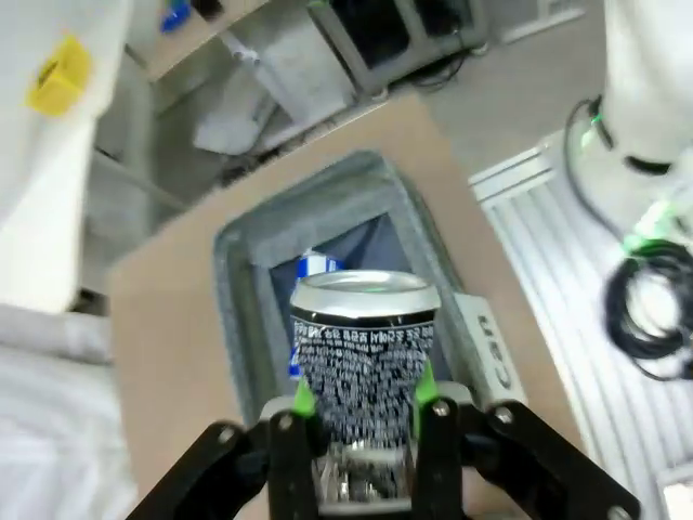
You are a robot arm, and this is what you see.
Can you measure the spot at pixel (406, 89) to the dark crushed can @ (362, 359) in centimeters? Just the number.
161.9

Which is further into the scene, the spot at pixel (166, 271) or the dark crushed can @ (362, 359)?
spot at pixel (166, 271)

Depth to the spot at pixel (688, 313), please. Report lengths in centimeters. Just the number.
37.0

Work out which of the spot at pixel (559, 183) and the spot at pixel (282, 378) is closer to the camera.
spot at pixel (282, 378)

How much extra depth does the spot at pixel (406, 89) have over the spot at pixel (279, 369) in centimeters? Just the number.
109.8

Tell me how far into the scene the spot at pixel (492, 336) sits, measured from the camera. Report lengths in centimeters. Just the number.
33.0

